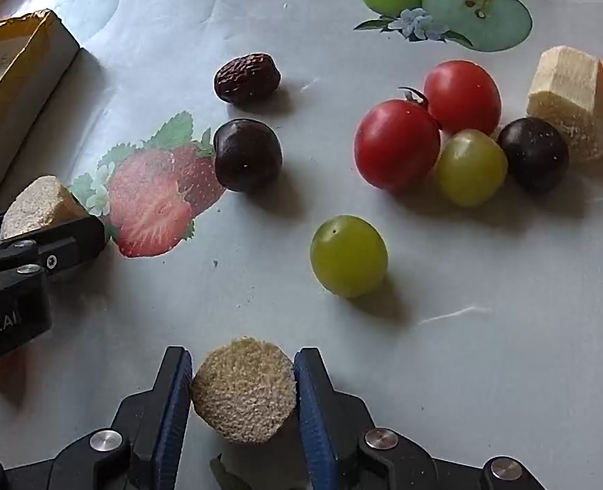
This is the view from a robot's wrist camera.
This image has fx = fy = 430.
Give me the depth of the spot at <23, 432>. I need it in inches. I'd estimate 5.4 in.
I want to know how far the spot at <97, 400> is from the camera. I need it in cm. Maybe 14.0 cm.
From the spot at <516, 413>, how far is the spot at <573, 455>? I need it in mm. About 25 mm, straight-line.
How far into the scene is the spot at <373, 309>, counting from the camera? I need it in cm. The spot at <373, 309> sits about 13.6 cm away.
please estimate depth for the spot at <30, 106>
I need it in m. I'd say 0.208 m.
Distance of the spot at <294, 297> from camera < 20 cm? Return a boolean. true
